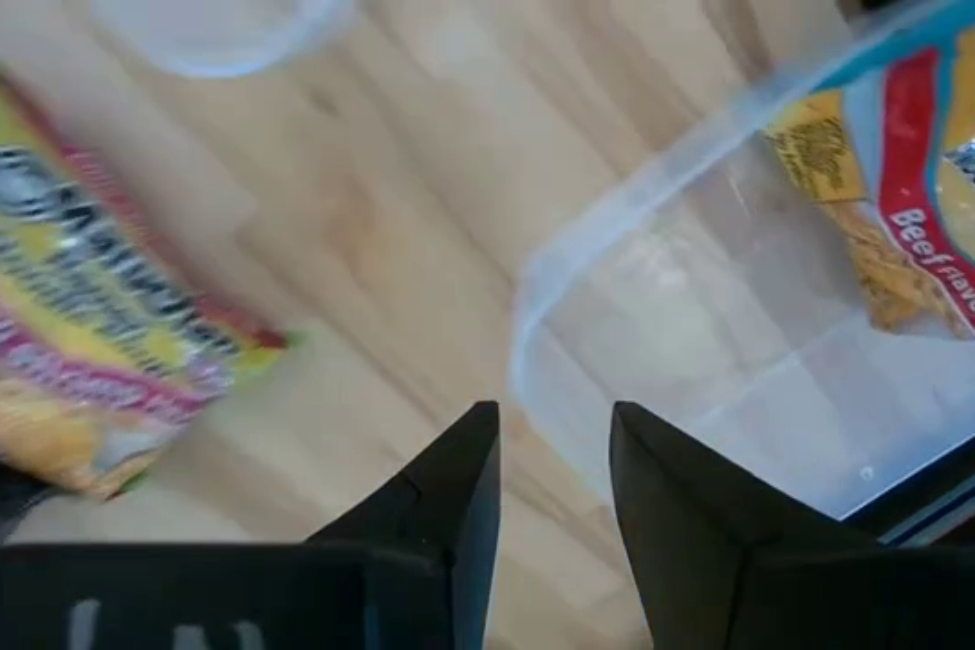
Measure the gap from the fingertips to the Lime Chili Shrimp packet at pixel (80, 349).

About 18.5 centimetres.

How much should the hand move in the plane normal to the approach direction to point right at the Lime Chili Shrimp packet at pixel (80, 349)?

Left: 15.9 centimetres / down: 2.2 centimetres.

